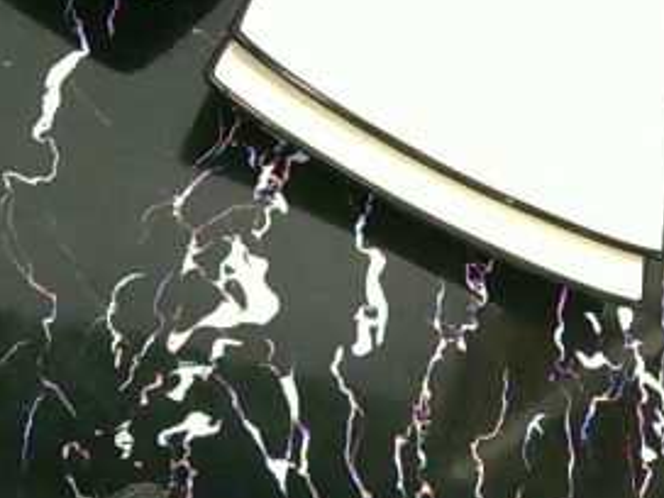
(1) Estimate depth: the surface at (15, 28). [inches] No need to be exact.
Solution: 17in
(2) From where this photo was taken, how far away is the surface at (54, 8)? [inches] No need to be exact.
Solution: 17in
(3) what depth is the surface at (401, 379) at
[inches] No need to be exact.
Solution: 15in
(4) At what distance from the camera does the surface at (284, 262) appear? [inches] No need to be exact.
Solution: 16in
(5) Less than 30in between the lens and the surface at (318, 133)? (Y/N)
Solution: Y
